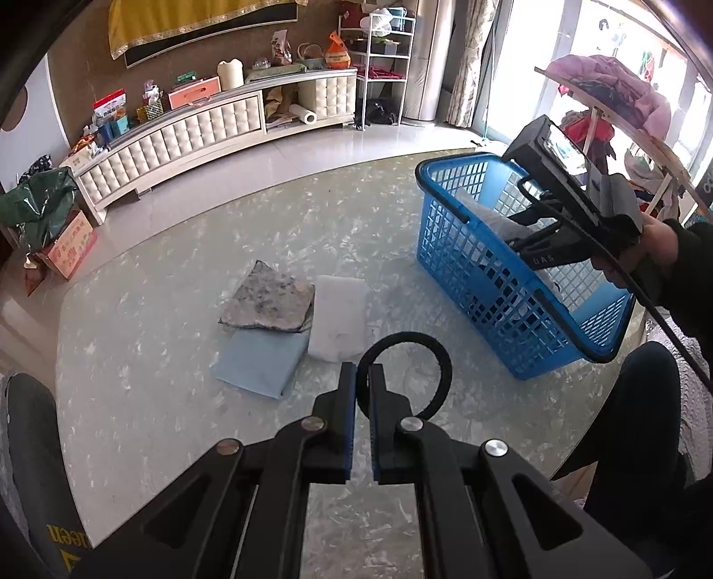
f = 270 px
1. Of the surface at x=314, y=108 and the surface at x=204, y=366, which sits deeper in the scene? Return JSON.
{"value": "surface at x=314, y=108"}
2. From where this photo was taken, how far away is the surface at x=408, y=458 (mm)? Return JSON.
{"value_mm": 65}
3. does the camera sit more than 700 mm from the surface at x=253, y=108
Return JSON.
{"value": true}
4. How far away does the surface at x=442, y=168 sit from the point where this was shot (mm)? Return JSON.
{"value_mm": 265}
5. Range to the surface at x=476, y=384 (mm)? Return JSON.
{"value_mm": 263}
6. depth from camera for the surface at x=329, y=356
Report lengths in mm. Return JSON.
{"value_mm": 262}
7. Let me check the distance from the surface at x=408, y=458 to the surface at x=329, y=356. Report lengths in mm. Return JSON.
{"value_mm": 202}
